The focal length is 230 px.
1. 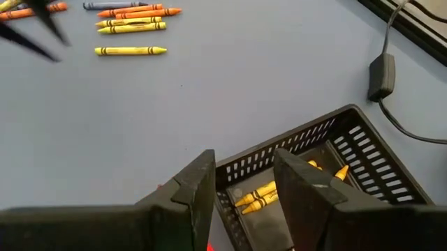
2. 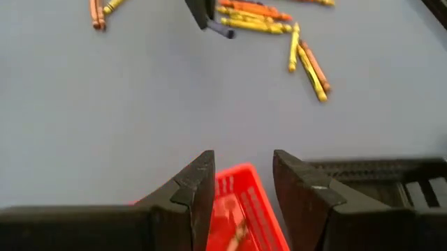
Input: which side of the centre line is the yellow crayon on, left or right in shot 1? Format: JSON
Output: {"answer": "left"}
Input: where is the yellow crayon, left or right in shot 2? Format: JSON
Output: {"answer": "right"}
